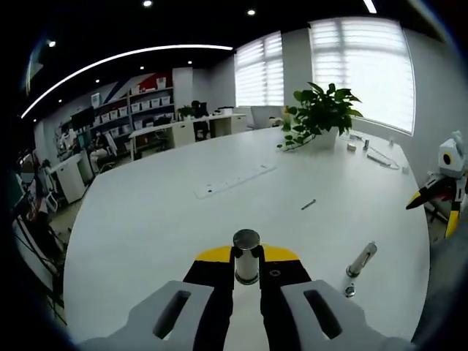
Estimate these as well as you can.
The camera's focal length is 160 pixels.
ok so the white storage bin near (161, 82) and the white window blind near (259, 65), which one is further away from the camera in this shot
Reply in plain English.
Of the white storage bin near (161, 82) and the white window blind near (259, 65), the more distant from the viewpoint is the white storage bin.
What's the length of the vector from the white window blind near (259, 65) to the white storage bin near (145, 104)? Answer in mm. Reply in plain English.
The white window blind near (259, 65) and the white storage bin near (145, 104) sit about 3461 mm from each other.
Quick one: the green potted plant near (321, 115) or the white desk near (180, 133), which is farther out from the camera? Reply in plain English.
Of the white desk near (180, 133) and the green potted plant near (321, 115), the one farther from the camera is the white desk.
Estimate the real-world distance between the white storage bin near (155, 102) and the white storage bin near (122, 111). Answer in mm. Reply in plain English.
The actual distance between the white storage bin near (155, 102) and the white storage bin near (122, 111) is close to 1117 mm.
